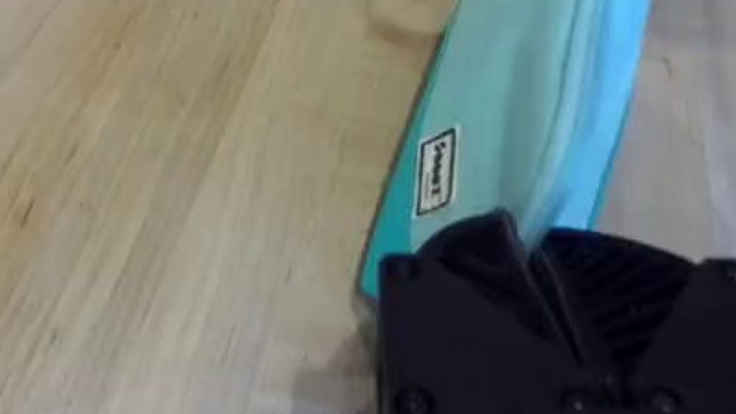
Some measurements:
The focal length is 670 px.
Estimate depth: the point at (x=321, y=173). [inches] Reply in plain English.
Looking through the camera, the point at (x=321, y=173) is about 11.2 in away.

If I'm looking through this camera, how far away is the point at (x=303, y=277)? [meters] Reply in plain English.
Along the camera's viewing axis, the point at (x=303, y=277) is 0.259 m out.

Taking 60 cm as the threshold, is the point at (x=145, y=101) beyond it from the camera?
no

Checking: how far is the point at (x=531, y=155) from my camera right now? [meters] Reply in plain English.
From the lens, the point at (x=531, y=155) is about 0.205 m away.

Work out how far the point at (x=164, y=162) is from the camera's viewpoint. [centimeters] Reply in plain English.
The depth of the point at (x=164, y=162) is 27.2 cm.

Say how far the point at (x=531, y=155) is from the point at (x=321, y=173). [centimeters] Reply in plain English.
The distance of the point at (x=531, y=155) from the point at (x=321, y=173) is about 10.5 cm.

